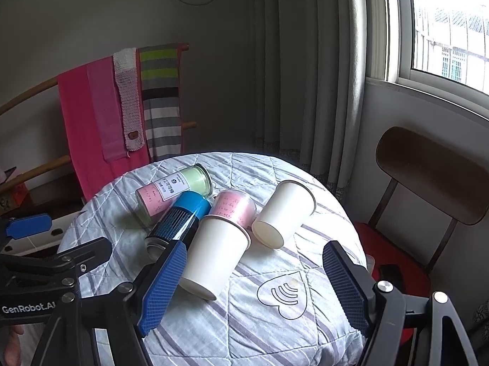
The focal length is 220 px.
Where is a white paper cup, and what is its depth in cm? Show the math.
Location: (291, 202)
Edge pixels: (258, 240), (306, 187)
Size in pixels = √((306 - 258)² + (240 - 187)²) = 72 px
Actual size ≈ 10.3 cm
Depth = focal length · actual size / size in pixels = 220 · 10.3 / 72 = 31.5 cm
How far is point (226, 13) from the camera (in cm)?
114.8
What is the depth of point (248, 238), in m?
0.262
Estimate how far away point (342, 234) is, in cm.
32.2
